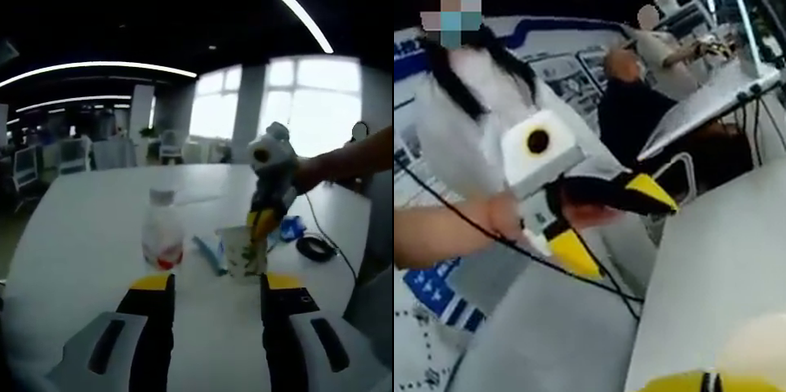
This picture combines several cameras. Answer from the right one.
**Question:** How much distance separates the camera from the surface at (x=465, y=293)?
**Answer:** ~138.4 cm

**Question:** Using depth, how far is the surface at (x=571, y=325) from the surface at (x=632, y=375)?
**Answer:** ~9.7 cm

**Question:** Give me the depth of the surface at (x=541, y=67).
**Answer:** ~279.6 cm

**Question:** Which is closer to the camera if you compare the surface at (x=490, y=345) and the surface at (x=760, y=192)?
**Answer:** the surface at (x=490, y=345)

